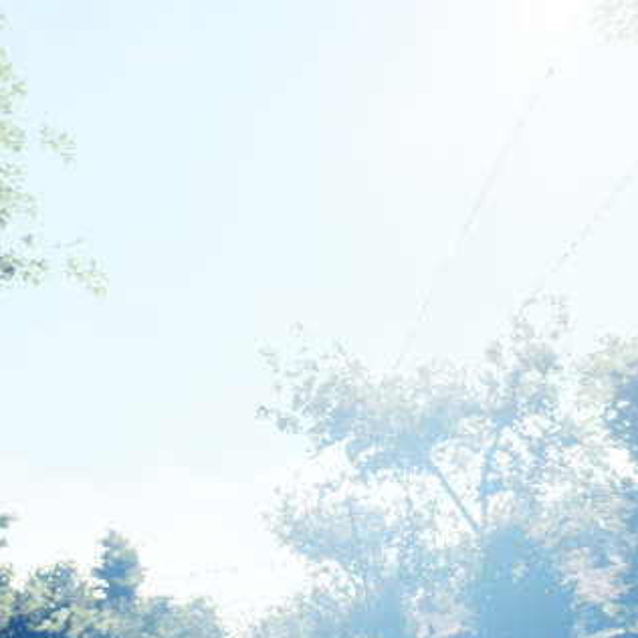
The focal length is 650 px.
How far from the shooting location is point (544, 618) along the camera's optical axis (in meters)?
13.1

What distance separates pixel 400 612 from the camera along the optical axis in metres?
29.6

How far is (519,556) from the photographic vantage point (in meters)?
14.1

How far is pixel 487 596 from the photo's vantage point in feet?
51.6

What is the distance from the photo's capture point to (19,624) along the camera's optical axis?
1363 centimetres

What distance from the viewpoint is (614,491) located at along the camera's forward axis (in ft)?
27.3

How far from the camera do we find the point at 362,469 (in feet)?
103

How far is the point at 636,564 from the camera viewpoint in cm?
755

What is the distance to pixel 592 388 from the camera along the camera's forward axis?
8.24 meters

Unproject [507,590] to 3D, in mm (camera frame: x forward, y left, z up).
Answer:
(14064, -4518, -6500)
